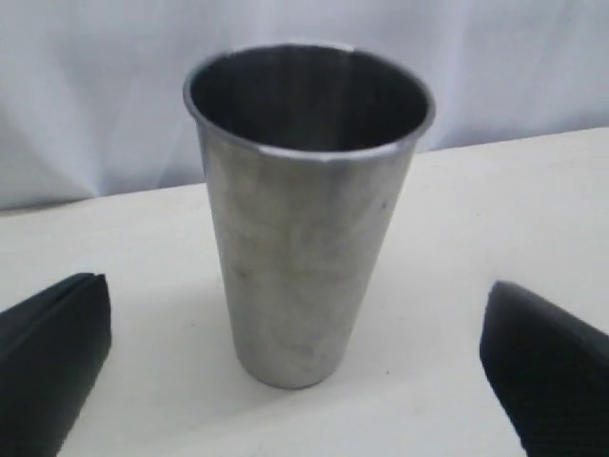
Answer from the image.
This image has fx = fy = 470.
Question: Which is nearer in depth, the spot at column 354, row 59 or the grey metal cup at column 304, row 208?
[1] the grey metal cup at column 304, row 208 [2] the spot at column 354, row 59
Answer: 1

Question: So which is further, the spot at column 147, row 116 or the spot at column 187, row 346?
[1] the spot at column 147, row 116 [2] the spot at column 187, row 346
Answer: 1

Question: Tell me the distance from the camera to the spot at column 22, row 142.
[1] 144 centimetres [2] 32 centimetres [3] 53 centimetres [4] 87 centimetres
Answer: 2

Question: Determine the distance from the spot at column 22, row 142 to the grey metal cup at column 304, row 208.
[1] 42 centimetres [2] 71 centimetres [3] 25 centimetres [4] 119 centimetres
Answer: 3

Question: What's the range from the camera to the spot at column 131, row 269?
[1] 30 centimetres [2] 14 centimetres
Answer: 1

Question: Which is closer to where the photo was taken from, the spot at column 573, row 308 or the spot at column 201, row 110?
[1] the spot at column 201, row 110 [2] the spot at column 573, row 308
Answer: 1

